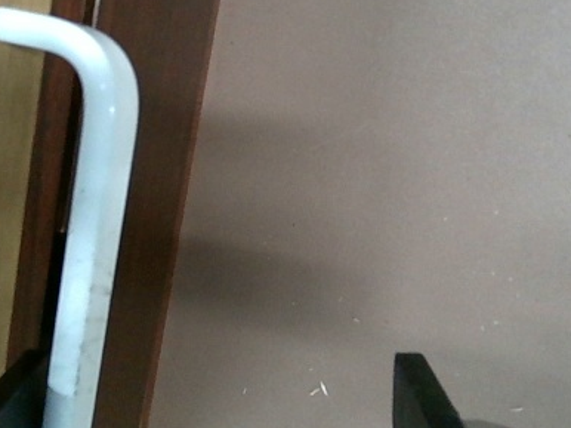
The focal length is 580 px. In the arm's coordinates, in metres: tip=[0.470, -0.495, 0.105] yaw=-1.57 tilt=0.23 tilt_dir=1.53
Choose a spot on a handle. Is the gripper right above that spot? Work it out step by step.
Handle: at (88, 248)
Spot straight below the gripper: (294, 275)
Gap right in the image: about -0.018 m
Gap up in the image: about 0.047 m
Image right, in the arm's axes = (cos(yaw), sin(yaw)) = (cos(-1.57), sin(-1.57)) = (0.001, -1.000)
Image up, in the arm's axes = (-sin(yaw), cos(yaw)) = (1.000, 0.001)
Move = gap right * image right + gap up * image up = -0.018 * (0.001, -1.000) + 0.047 * (1.000, 0.001) = (0.047, 0.018) m
Target = tip + move = (0.470, -0.495) + (0.047, 0.018) = (0.517, -0.477) m
Length of the move = sqrt(0.047^2 + 0.018^2) = 0.050 m
Lined up (within 0.02 m)? 0.050 >= 0.02, so no
